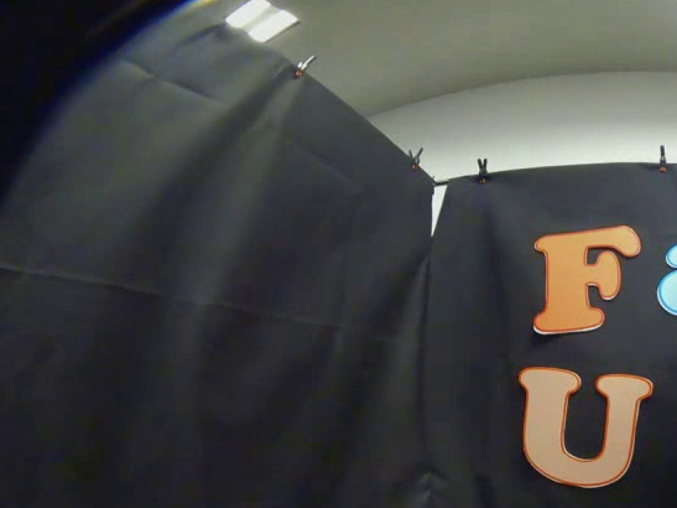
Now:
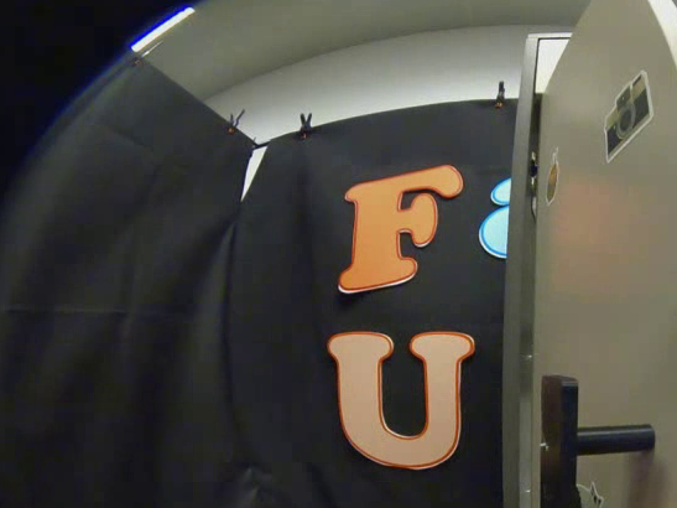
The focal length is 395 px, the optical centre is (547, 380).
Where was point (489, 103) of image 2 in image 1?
[653, 166]
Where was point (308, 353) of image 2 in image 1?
[495, 380]
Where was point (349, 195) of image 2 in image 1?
[538, 245]
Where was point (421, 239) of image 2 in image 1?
[607, 293]
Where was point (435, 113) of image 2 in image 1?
[606, 175]
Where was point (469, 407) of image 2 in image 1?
[641, 439]
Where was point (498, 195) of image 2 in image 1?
[672, 259]
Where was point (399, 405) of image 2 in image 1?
[579, 433]
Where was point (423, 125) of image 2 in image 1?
[598, 186]
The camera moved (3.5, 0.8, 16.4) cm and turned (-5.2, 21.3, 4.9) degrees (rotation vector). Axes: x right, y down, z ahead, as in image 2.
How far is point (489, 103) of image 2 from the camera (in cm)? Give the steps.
Match in image 1: (653, 166)
Lens distortion: too large to triangulate
Depth by eye ≈ 78.9 cm
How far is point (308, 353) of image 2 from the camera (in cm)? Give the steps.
Match in image 1: (495, 380)
Lens distortion: too large to triangulate
Depth by eye ≈ 79.9 cm
